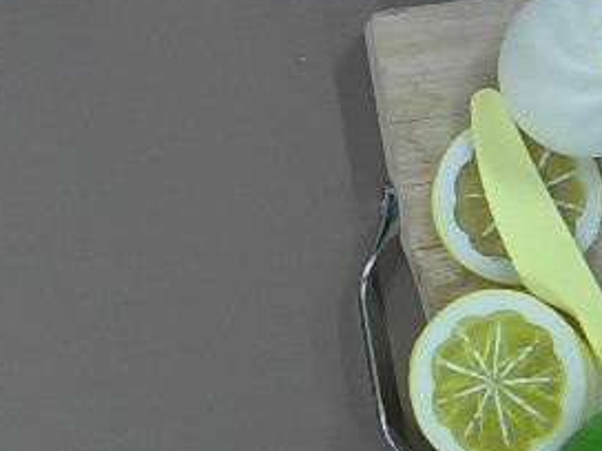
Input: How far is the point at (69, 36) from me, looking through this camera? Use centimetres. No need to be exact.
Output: Roughly 37 centimeters
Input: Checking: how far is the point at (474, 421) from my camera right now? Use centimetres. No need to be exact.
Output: Roughly 34 centimeters
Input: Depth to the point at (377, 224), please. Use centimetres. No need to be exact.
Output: Roughly 37 centimeters
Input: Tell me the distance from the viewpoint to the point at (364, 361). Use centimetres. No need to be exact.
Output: Roughly 37 centimeters
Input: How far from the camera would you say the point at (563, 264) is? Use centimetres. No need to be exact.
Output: Roughly 35 centimeters
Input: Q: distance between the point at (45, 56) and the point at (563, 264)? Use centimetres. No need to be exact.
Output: Roughly 20 centimeters
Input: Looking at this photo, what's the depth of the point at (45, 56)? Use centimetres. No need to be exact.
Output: Roughly 37 centimeters
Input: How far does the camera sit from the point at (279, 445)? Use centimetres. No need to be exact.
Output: Roughly 36 centimeters
